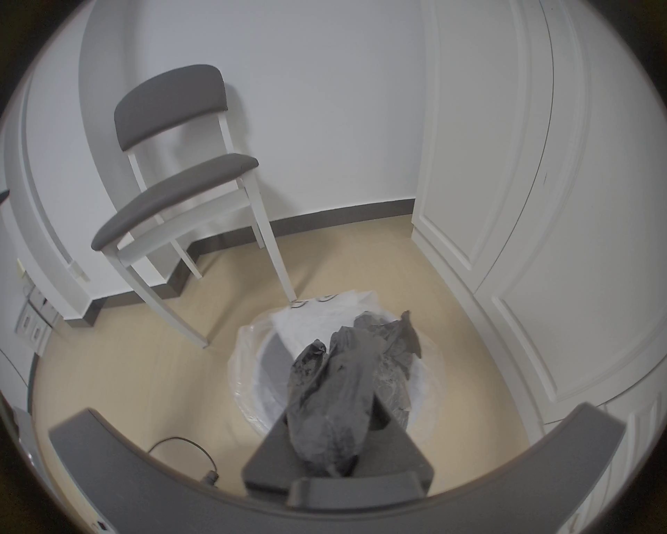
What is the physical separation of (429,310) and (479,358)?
209 mm

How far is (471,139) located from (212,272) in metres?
1.050

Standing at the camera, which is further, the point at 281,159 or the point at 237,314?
the point at 281,159

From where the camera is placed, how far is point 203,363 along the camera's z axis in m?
0.436

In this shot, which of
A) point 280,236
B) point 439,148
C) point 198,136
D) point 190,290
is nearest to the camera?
point 439,148

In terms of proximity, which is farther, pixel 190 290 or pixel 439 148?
pixel 190 290

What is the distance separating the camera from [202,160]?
558 mm

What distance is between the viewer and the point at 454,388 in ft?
1.134

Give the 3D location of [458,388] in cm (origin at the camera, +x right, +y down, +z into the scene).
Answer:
(31.5, 30.2, 34.4)

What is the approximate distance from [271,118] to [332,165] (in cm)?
31.0

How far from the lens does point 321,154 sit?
664mm

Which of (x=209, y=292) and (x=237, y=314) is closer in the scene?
(x=237, y=314)

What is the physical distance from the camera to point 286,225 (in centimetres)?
85.1

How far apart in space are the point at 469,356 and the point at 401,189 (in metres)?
0.780

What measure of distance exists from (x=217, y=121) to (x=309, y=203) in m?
0.521

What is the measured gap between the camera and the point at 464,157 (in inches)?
13.93

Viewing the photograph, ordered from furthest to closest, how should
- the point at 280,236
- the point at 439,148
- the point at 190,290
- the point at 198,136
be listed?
1. the point at 280,236
2. the point at 190,290
3. the point at 198,136
4. the point at 439,148

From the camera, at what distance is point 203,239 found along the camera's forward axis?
0.794 meters

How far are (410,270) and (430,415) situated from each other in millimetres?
531

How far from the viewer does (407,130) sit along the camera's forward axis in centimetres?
63.1

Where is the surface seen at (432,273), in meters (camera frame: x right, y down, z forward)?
(0.373, 0.017, 0.627)

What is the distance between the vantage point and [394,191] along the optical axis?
83.9 cm

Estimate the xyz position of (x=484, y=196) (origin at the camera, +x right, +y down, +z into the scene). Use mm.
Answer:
(363, -171, 335)
